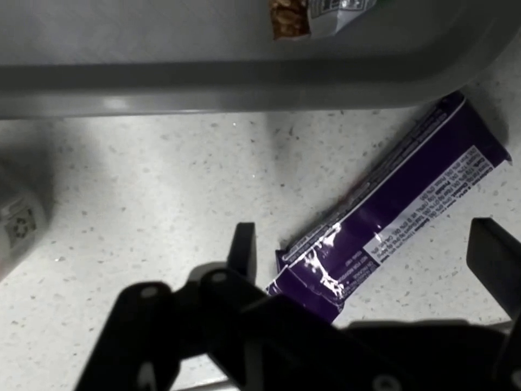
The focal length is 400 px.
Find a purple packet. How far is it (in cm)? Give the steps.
Pixel: (398, 201)
Endpoints: (357, 185), (407, 240)
Size in the image = sqrt((407 - 357)**2 + (240 - 185)**2) = 74 px
Physical size ~ 3.5 cm
Distance = focal length * physical size / size in the image = 400 * 3.5 / 74 = 18.9 cm
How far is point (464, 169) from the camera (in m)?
0.184
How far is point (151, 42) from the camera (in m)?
0.171
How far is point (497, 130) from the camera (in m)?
0.198
